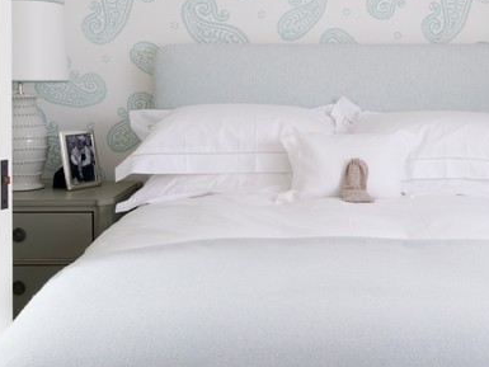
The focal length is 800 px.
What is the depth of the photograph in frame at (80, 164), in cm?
320.7
